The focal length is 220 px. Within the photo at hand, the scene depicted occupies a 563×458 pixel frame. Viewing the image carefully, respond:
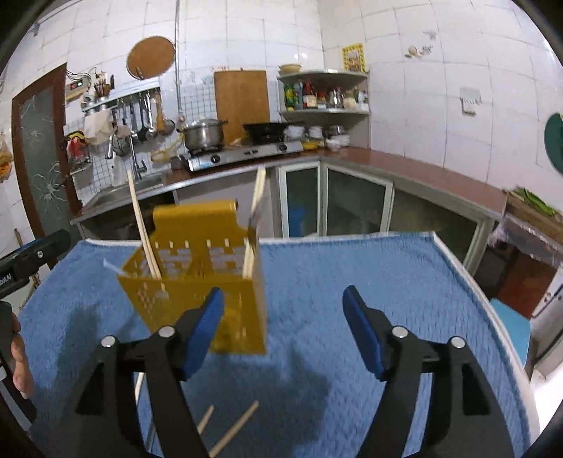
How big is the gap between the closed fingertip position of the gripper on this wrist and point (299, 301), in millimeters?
199

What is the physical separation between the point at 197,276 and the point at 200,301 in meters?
0.08

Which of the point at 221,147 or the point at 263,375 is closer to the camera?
the point at 263,375

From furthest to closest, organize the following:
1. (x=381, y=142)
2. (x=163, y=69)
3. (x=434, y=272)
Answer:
(x=381, y=142)
(x=163, y=69)
(x=434, y=272)

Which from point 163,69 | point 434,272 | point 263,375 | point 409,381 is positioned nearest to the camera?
point 409,381

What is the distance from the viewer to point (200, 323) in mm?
80

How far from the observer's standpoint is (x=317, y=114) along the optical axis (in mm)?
1703

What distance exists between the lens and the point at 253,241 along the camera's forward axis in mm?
230

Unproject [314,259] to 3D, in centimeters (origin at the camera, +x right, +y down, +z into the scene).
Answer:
(6.1, 5.3, 40.3)

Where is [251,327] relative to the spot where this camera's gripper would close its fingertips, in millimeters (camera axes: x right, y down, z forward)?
(-33, 63, 78)

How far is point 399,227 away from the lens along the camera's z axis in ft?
3.28

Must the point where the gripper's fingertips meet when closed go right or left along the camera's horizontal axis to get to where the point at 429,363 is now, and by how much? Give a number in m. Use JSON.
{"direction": "right", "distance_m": 0.054}

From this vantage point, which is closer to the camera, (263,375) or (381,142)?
(263,375)

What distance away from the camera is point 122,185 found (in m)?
1.13

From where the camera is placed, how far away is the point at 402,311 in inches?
10.71

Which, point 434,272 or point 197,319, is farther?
point 434,272

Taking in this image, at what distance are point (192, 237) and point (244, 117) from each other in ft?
5.08

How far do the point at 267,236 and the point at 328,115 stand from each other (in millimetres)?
1228

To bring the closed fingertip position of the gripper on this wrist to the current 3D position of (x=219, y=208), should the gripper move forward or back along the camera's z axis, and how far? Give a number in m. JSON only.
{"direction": "forward", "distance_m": 0.100}

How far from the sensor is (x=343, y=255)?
405mm

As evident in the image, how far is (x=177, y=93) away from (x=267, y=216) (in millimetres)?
1116

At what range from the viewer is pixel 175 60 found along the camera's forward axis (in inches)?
40.77

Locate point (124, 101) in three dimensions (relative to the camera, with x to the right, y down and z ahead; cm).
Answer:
(-105.8, -87.0, 95.9)

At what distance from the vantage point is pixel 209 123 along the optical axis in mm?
1075

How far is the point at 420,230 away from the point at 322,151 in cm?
86.1

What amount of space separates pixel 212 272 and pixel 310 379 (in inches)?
7.02

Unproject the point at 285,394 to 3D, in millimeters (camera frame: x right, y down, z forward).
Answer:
(3, 178, 188)
